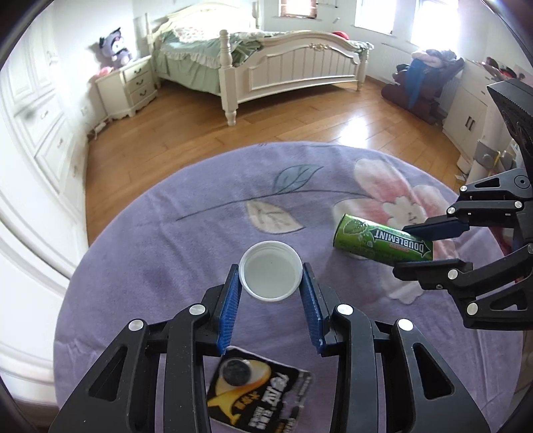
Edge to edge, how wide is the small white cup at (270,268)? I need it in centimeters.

3.4 centimeters

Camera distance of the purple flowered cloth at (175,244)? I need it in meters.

0.154 meters

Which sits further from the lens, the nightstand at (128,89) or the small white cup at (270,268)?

the nightstand

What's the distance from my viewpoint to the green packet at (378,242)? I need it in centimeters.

12.2 centimeters

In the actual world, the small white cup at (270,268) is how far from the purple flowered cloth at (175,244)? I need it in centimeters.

8.7 centimeters

